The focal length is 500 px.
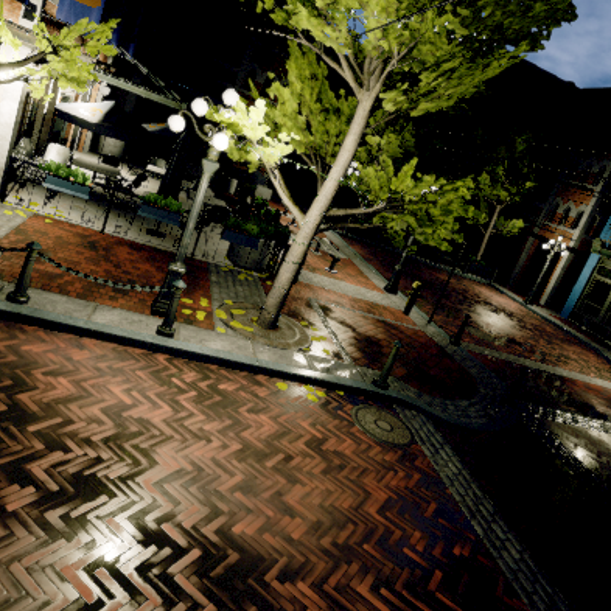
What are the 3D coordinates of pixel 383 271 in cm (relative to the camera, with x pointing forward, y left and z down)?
(1962, -309, -141)

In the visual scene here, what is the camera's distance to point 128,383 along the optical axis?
638cm

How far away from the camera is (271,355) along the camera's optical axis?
828cm

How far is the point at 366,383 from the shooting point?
8579 millimetres

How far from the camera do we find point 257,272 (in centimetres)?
1223

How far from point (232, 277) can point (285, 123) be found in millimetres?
4598

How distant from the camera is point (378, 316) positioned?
42.1ft

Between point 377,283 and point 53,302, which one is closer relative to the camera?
point 53,302

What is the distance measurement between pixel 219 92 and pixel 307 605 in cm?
2489

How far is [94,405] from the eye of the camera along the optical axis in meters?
5.75

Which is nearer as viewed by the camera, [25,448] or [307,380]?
[25,448]

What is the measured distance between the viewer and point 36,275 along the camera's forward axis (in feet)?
26.0

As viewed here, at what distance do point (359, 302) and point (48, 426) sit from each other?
9310 millimetres

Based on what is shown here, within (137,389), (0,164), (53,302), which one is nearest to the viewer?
(137,389)

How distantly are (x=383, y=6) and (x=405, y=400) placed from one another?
5978 millimetres

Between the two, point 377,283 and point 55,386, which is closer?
point 55,386

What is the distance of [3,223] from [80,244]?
1.35 m

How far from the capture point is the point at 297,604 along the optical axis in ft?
14.2

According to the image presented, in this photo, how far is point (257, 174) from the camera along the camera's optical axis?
14136 millimetres

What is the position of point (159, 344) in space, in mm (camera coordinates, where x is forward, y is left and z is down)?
(7268, 2091, 533)

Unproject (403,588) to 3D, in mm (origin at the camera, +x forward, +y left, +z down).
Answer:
(4907, -932, 2656)

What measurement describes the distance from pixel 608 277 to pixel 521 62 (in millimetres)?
16593

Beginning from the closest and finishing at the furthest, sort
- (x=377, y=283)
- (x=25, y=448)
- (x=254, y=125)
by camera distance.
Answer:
1. (x=25, y=448)
2. (x=254, y=125)
3. (x=377, y=283)
